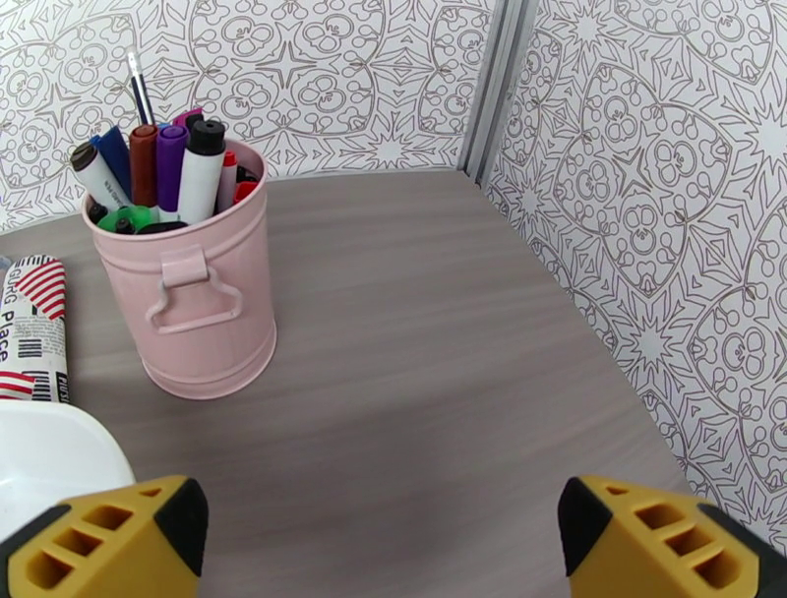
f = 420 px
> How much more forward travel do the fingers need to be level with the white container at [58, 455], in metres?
0.015
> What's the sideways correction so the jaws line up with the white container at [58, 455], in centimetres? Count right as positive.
-13.4
